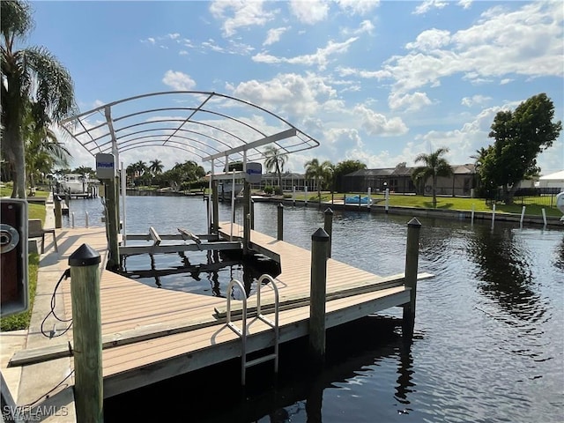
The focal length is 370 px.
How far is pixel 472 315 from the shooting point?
8531 millimetres

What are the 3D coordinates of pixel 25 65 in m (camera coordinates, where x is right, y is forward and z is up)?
(-7.37, 10.66, 4.20)

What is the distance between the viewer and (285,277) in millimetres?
8570

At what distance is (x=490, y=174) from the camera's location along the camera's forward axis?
37.8 m

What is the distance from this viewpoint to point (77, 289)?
10.9 ft

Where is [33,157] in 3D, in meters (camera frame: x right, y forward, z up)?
(-22.09, 32.97, 4.83)

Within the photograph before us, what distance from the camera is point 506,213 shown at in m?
29.5

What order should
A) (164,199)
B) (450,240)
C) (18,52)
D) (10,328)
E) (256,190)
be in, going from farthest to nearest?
(256,190), (164,199), (450,240), (18,52), (10,328)

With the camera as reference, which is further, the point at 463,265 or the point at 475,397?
the point at 463,265

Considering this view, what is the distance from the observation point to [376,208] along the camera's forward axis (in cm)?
3850

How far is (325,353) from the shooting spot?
647cm

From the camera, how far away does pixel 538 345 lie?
7090mm

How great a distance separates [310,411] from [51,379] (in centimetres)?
313

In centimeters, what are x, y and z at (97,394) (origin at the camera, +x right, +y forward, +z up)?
(-178, 357, -176)

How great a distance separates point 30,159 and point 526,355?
3661 centimetres

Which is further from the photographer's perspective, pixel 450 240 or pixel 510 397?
pixel 450 240

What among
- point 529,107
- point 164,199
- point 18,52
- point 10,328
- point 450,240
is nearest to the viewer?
point 10,328

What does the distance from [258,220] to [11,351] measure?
26028 mm

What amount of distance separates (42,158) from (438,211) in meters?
40.9

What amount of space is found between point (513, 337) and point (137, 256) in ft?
41.6

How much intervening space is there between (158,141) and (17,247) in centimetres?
1361

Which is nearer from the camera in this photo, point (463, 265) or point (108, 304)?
point (108, 304)

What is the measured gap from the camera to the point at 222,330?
523cm
